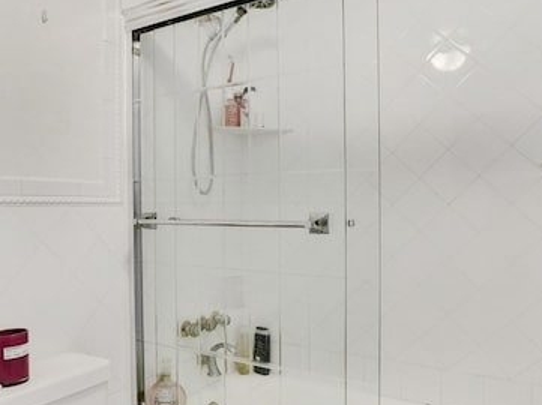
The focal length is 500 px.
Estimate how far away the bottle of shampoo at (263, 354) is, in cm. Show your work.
Edge pixels: (262, 326), (262, 375)
Physical span: about 14.9 cm
Apparent span = 375 - 326 = 49 px
Depth = focal length * physical span / apparent span = 500 * 14.9 / 49 = 152.0 cm
